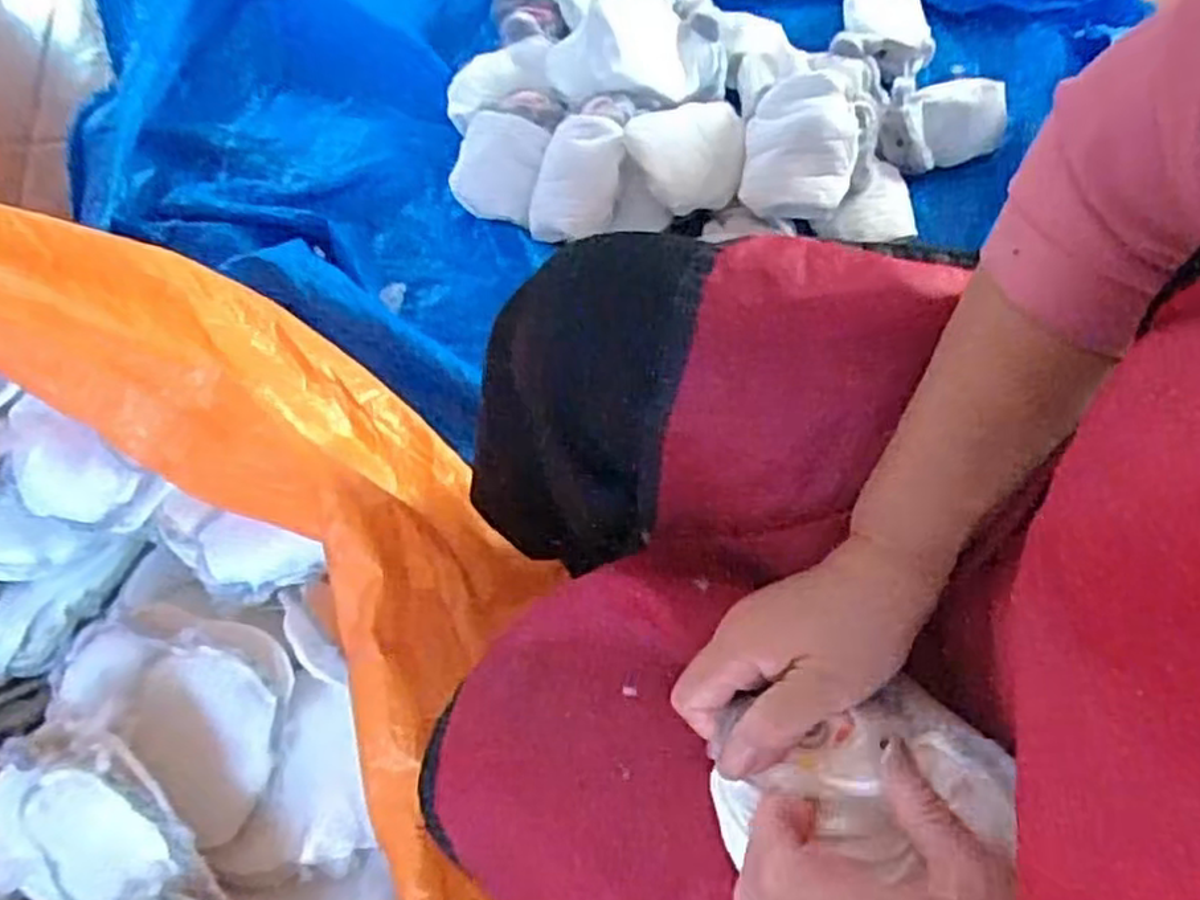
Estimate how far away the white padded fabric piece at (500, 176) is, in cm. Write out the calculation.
Edges: (512, 113), (483, 219)
Actual size ≈ 13.2 cm
Size in the image = √((512 − 483)² + (219 − 113)²) = 110 px
Focal length ≈ 890 px
Distance from the camera = focal length × actual size / size in the image = 890 × 13.2 / 110 = 106.8 cm
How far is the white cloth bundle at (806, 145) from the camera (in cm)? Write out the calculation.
Edges: (800, 72), (799, 220)
Actual size ≈ 16.1 cm
Size in the image = √((800 − 799)² + (220 − 72)²) = 148 px
Distance from the camera = focal length × actual size / size in the image = 890 × 16.1 / 148 = 96.8 cm
